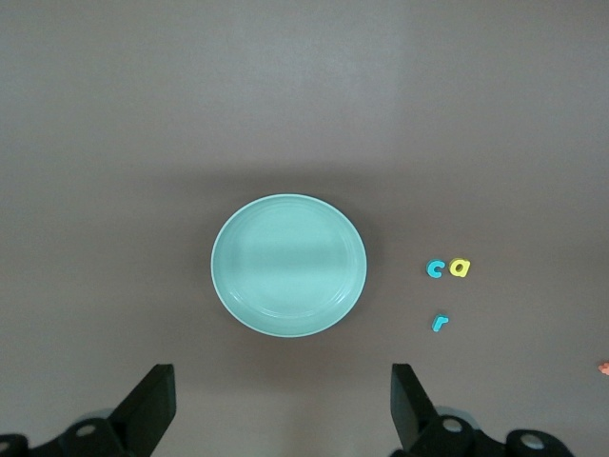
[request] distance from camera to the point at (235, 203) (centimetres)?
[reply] 46.7 centimetres.
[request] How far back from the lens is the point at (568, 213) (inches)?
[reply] 19.0 inches.
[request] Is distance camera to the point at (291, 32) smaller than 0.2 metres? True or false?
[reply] False.
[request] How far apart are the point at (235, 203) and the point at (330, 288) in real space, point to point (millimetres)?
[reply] 170 millimetres.
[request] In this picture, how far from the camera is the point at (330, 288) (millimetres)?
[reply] 500 millimetres.
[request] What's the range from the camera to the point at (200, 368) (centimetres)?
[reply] 54.0 centimetres.
